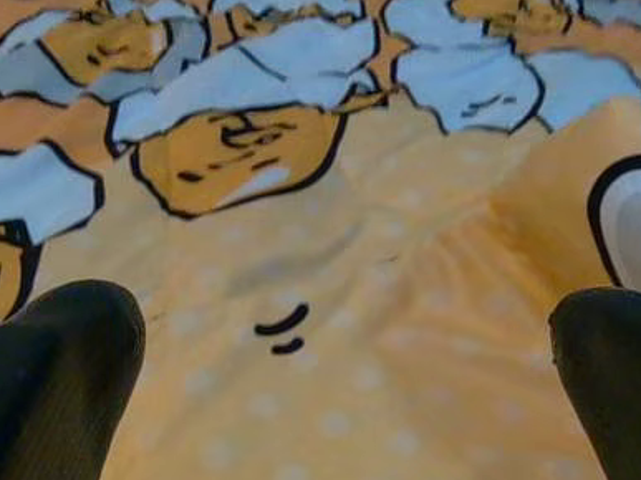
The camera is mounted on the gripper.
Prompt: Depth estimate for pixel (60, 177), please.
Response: The depth is 36.7 centimeters.

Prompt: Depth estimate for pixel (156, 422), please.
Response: The depth is 23.9 centimeters.

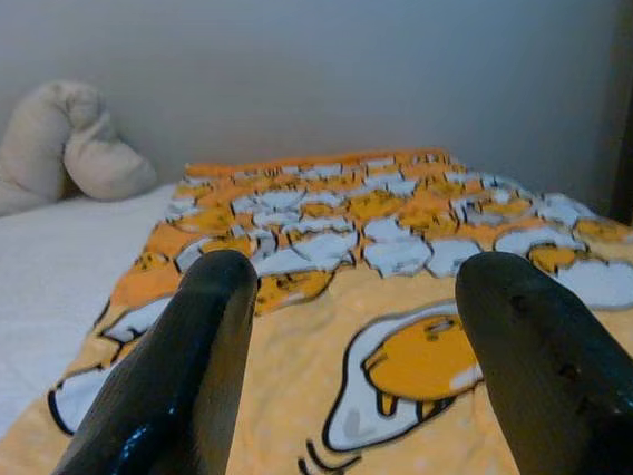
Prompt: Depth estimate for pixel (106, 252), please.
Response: The depth is 80.2 centimeters.

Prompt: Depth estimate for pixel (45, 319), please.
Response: The depth is 59.2 centimeters.

